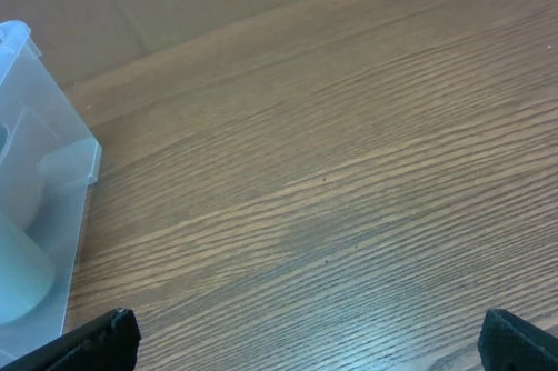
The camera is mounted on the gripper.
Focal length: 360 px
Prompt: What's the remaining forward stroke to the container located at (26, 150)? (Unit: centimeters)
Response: 19.6 cm ahead.

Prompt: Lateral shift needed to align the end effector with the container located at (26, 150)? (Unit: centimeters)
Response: Should be 21.9 cm to the left.

